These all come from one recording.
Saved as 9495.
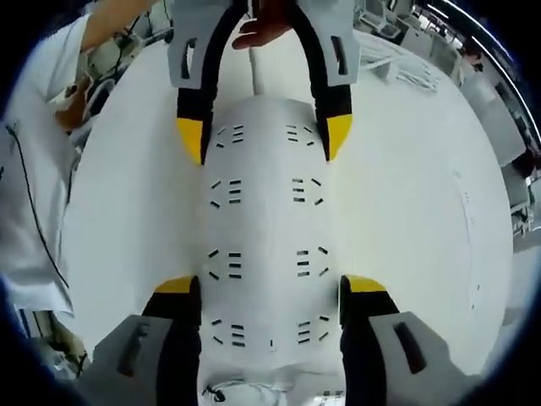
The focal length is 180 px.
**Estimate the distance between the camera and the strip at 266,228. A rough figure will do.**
Around 10 cm.

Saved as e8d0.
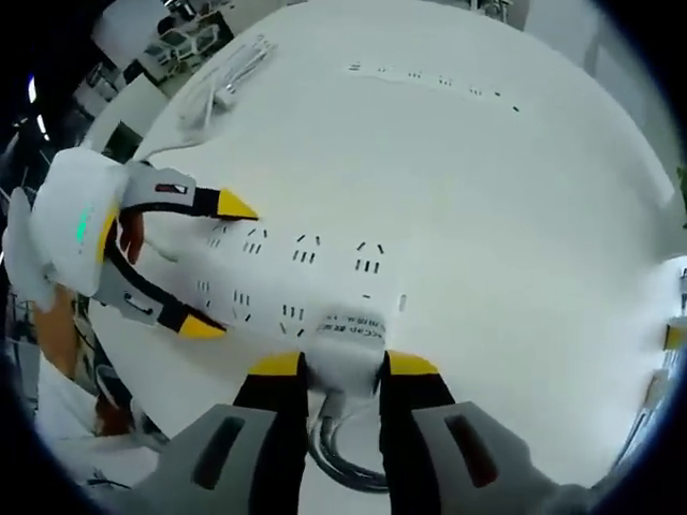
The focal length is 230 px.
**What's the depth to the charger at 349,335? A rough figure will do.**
Around 10 cm.

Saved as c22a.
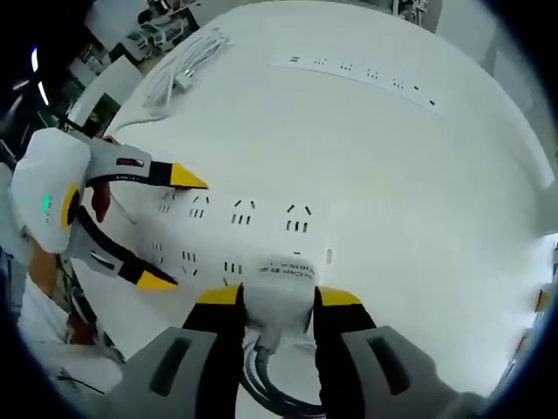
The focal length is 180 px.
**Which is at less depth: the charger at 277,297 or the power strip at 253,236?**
The charger.

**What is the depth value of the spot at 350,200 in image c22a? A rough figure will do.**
Around 16 cm.

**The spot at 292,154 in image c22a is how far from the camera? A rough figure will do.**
Around 18 cm.

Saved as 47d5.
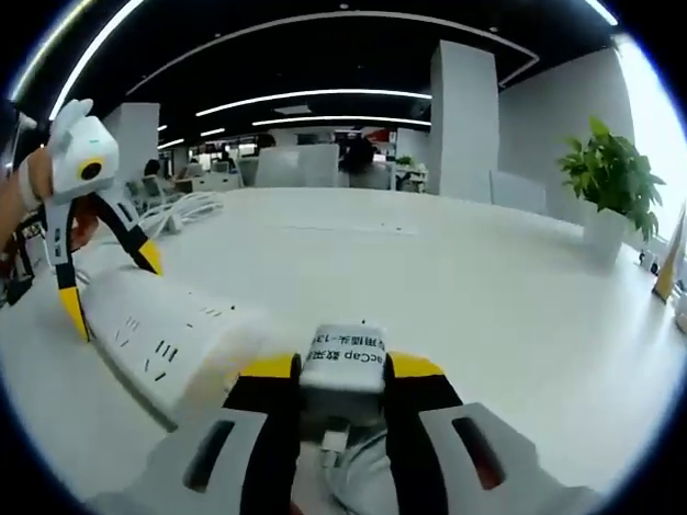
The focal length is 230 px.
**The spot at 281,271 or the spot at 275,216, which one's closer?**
The spot at 281,271.

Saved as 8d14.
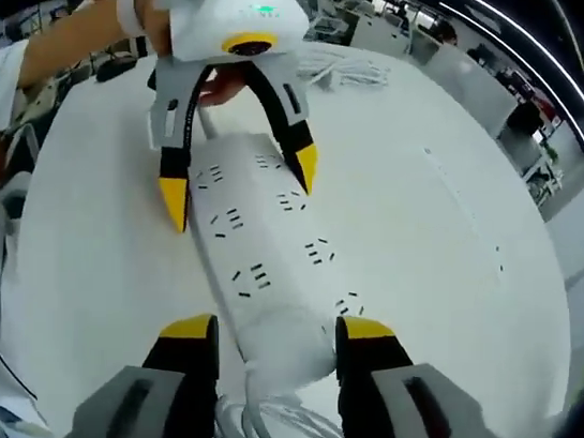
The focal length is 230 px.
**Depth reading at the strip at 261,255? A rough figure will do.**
Around 15 cm.

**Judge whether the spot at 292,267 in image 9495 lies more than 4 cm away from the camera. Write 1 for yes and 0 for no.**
1

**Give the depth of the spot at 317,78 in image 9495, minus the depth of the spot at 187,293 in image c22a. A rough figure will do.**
-8 cm.

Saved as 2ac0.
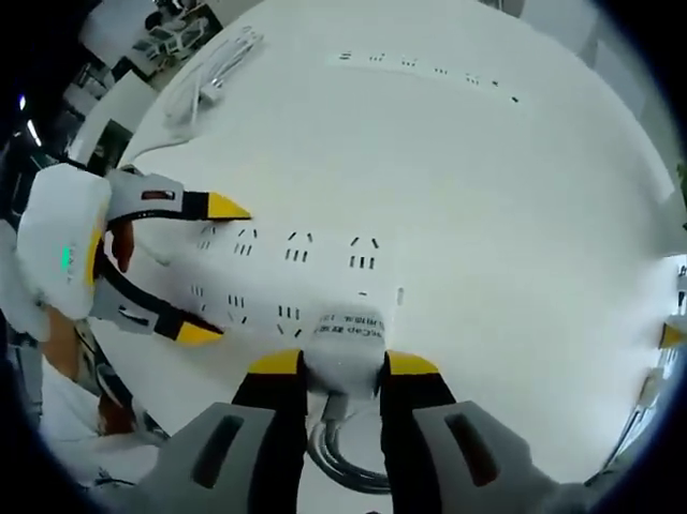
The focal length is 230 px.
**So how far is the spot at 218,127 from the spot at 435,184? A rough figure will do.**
Around 27 cm.

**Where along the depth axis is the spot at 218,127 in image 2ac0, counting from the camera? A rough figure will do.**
Around 23 cm.

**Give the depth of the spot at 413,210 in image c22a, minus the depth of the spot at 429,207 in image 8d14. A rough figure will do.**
-10 cm.

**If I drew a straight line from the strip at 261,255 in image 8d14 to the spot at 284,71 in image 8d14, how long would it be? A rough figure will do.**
Around 14 cm.

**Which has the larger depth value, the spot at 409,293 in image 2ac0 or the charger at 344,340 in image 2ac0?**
The spot at 409,293 in image 2ac0.

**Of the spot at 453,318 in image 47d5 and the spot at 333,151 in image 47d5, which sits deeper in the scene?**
The spot at 333,151 in image 47d5.

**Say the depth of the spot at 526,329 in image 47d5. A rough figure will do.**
Around 14 cm.

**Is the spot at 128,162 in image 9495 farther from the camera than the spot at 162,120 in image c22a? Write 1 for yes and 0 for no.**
0

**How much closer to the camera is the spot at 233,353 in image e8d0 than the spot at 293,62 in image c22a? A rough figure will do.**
4 cm.

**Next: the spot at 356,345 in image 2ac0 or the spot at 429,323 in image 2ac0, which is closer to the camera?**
The spot at 356,345 in image 2ac0.

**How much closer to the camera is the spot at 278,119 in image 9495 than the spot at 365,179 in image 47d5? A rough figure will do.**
171 cm.

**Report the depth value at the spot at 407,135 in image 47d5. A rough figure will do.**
Around 455 cm.

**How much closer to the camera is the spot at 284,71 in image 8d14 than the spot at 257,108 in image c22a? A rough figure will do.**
6 cm.

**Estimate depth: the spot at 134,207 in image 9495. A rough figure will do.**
Around 13 cm.

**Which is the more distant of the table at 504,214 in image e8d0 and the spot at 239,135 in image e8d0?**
The spot at 239,135 in image e8d0.

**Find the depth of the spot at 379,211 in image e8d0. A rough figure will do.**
Around 18 cm.

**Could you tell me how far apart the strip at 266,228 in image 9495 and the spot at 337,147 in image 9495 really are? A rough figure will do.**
Around 8 cm.

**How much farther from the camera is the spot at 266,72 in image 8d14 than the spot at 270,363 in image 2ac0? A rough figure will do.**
5 cm.

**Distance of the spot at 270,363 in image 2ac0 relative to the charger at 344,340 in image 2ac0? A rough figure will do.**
Around 4 cm.

